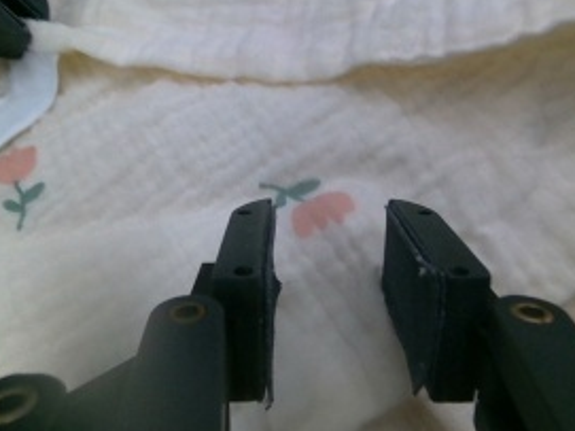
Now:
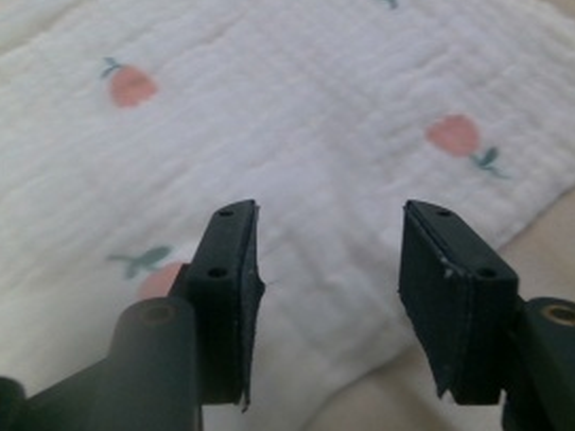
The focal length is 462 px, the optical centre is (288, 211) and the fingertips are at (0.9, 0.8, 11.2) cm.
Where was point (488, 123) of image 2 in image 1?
out of view
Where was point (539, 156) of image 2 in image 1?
out of view
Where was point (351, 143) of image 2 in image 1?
[502, 106]
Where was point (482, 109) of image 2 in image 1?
out of view
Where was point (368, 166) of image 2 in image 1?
[520, 129]
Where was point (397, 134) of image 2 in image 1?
[552, 102]
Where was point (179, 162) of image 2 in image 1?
[334, 101]
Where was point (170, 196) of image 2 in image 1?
[325, 132]
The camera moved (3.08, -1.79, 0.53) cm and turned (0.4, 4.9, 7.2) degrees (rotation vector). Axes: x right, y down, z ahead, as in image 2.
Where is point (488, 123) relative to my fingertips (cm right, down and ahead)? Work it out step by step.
In image 1: out of view, so can't triangulate
Depth ≈ 14.0 cm
Right of the camera = (x - centre x) · depth / focal length = (488 - 288) · 14.0 / 462 = 6.1 cm
Down from the camera = (y - centre y) · depth / focal length = (123 - 211) · 14.0 / 462 = -2.7 cm
From the fingertips = (right, down, depth) - fingertips = (6.1, -2.7, 14.0) - (0.9, 0.8, 11.2) = (5.2, -3.5, 2.8) cm
Between the fingers? no
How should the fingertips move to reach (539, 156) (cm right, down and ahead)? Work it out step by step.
In image 1: out of view, so can't triangulate
Depth ≈ 13.4 cm
Right of the camera = (x - centre x) · depth / focal length = (539 - 288) · 13.4 / 462 = 7.3 cm
Down from the camera = (y - centre y) · depth / focal length = (156 - 211) · 13.4 / 462 = -1.6 cm
From the fingertips = (right, down, depth) - fingertips = (7.3, -1.6, 13.4) - (0.9, 0.8, 11.2) = (6.4, -2.4, 2.2) cm
Between the fingers? no
